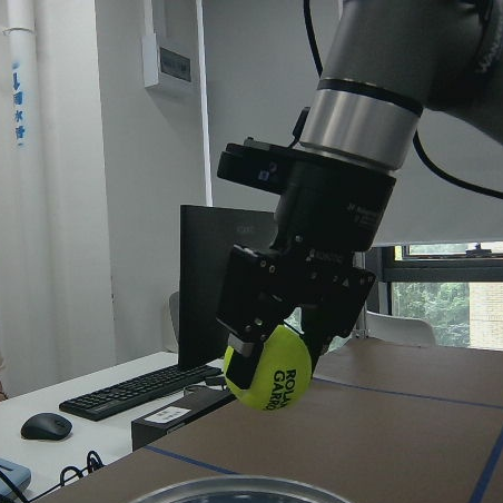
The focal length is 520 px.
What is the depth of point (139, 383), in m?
1.331
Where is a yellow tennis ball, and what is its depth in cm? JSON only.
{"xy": [283, 373], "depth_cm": 36.7}
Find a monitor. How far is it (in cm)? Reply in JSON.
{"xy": [211, 230], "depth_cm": 103.6}
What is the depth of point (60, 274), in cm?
249.0
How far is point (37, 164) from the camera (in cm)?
244.3
